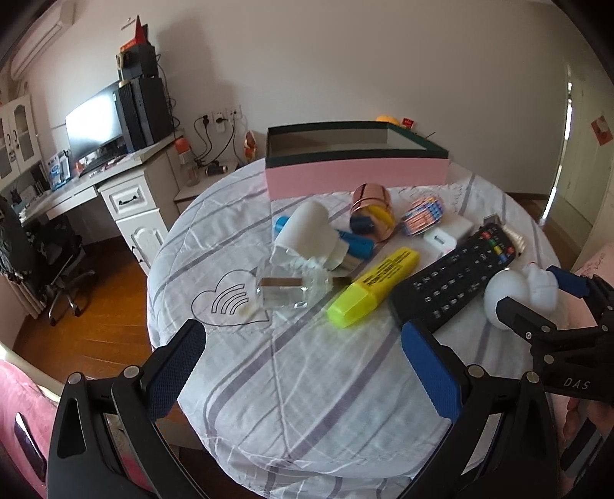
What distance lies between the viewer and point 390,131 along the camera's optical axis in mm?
467

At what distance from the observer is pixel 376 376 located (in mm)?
126

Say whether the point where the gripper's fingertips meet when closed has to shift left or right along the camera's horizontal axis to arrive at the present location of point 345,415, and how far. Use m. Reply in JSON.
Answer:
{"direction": "right", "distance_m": 0.025}

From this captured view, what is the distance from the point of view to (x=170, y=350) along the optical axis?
7.8 centimetres

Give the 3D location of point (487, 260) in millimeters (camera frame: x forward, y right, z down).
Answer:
(154, 158, 7)

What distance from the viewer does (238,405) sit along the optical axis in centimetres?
12.2

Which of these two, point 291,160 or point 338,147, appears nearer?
point 291,160

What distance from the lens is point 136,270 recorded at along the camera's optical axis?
4.333 feet

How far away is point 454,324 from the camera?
14.5cm

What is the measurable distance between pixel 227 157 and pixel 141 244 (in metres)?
0.72

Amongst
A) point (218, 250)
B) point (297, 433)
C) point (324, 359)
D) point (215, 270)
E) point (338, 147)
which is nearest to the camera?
point (297, 433)

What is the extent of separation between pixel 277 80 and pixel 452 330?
139.5 centimetres

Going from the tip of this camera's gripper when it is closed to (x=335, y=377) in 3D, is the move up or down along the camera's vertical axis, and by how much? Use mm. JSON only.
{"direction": "down", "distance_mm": 42}

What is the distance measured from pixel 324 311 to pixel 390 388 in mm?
74

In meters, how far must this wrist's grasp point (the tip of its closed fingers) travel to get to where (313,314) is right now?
0.04

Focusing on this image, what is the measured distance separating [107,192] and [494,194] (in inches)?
52.30

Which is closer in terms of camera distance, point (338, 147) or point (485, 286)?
point (485, 286)

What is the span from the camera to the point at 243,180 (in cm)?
37.1

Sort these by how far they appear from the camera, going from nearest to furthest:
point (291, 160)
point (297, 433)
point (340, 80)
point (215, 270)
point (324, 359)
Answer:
point (297, 433) < point (324, 359) < point (215, 270) < point (291, 160) < point (340, 80)

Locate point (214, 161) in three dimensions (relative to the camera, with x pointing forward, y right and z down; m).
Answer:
(1.270, -0.517, -0.545)

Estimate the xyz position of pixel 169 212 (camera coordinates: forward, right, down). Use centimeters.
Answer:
(100.5, -63.9, -19.5)

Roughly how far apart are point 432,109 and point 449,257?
63.34 inches

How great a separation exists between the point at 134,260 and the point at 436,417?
5.997 feet

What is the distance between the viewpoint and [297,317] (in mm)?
168

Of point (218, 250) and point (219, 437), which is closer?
point (219, 437)

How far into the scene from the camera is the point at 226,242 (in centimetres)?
24.5

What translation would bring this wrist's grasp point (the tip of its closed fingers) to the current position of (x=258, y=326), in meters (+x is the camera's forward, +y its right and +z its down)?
(0.034, -0.031, 0.019)
